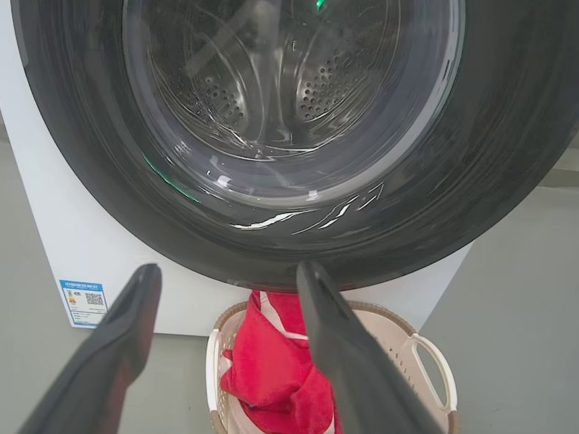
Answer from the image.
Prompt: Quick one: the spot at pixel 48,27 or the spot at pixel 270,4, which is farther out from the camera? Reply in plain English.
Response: The spot at pixel 270,4, it's more distant.

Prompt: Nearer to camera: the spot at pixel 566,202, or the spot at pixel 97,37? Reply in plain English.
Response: The spot at pixel 97,37 is nearer.

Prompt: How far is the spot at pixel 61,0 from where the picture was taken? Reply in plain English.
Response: Approximately 27.2 cm.

